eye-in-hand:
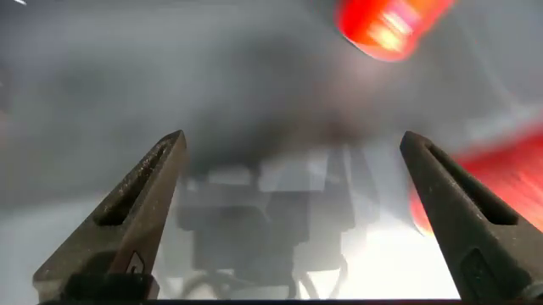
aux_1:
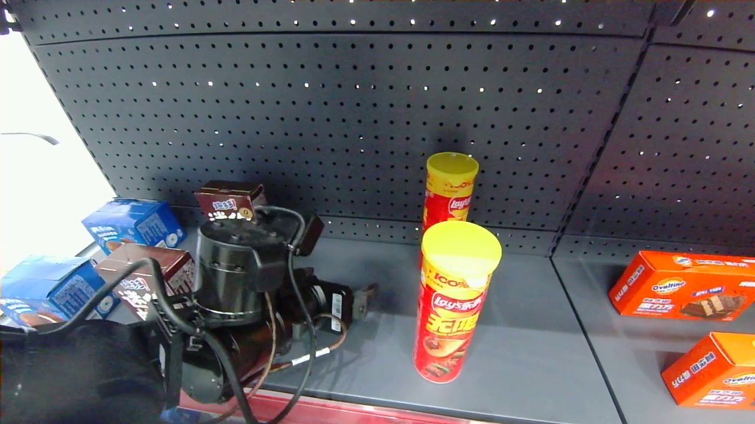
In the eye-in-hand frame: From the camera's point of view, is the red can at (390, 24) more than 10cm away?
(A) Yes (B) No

A

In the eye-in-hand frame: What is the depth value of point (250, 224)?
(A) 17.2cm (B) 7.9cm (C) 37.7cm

A

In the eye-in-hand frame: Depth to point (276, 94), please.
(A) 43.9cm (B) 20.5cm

B

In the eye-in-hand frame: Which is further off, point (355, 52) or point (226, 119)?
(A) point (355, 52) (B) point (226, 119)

A

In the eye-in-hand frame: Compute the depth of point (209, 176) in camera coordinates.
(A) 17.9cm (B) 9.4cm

A

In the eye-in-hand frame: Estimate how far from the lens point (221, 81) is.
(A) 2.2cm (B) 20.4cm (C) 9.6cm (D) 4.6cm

B

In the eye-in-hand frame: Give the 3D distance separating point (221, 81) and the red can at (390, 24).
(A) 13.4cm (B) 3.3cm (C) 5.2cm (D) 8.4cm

A

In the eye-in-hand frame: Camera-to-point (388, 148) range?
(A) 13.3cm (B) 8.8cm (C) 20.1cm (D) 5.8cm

C

